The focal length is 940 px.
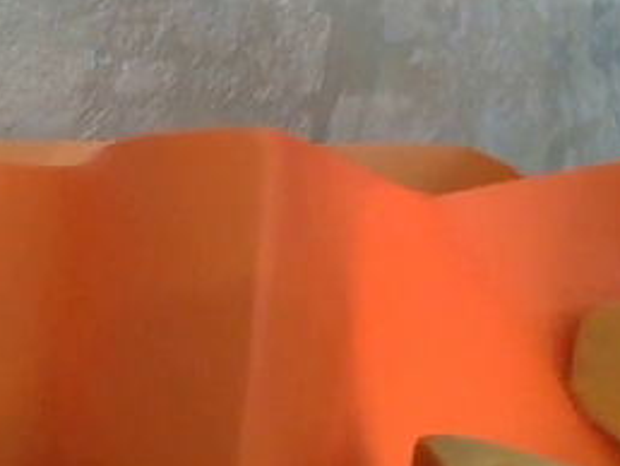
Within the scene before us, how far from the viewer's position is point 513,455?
0.090m

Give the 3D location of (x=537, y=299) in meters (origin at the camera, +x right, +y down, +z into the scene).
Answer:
(0.034, 0.010, 0.151)

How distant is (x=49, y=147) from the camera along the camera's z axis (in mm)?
121

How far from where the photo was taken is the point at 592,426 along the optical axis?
148 millimetres

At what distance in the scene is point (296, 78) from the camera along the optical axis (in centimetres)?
17.2

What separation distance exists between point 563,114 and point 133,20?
15.9 cm

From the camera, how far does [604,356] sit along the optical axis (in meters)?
0.147

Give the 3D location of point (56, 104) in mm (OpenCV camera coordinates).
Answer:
(-36, -18, 129)

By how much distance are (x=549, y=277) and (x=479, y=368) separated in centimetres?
2.7

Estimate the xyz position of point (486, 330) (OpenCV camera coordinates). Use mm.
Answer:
(25, 13, 139)

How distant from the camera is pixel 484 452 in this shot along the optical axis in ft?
0.298

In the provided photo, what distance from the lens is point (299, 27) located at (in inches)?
6.77

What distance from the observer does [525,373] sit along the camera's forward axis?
14.4 centimetres

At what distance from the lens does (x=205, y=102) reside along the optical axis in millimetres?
154

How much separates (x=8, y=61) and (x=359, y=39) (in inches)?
3.29
